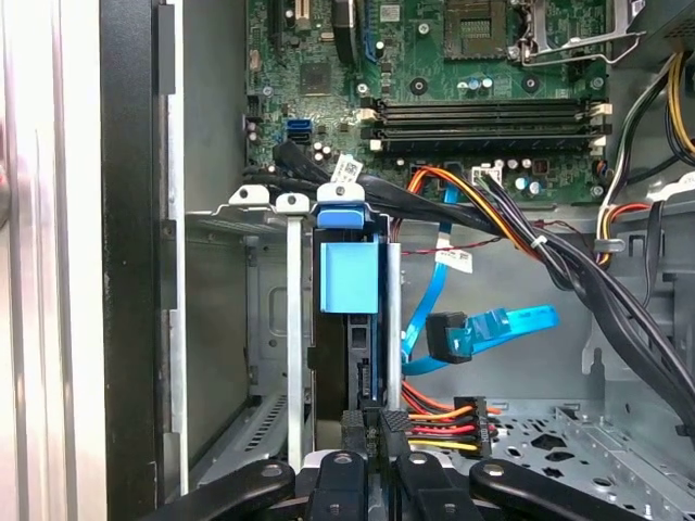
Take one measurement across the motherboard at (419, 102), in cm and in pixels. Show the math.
Real size ≈ 23.5 cm
Edge pixels: (249, 102), (605, 102)
Apparent size = 605 - 249 = 356 px
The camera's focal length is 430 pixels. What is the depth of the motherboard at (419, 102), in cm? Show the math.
Depth = focal length · real size / apparent size = 430 · 23.5 / 356 = 28.4 cm
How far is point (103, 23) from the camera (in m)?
0.146
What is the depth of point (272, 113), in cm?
30.0
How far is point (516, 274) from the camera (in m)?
0.310
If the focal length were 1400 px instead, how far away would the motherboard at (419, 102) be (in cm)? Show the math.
Depth = focal length · real size / apparent size = 1400 · 23.5 / 356 = 92.4 cm
